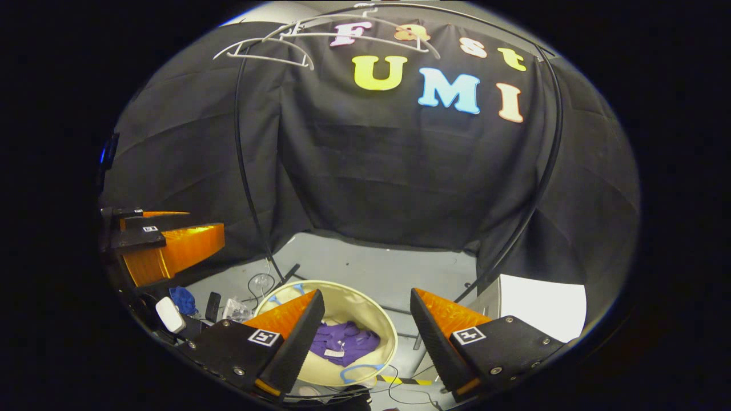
Q1. What's the camera's distance to the point at 365,253? No need to be exact. Write numbers in words.
A1. One hundred twenty-two centimetres.

Q2. Give the depth of the point at 306,130 relative to the camera. No need to be exact. Write numbers in words.
A2. Ninety-five centimetres.

Q3. Tell me if the point at 304,141 is beyond 150 centimetres from the camera.
A3. No.

Q4. Need depth of the point at 470,279 from the camera. No need to be exact. Write numbers in words.
A4. One hundred centimetres.

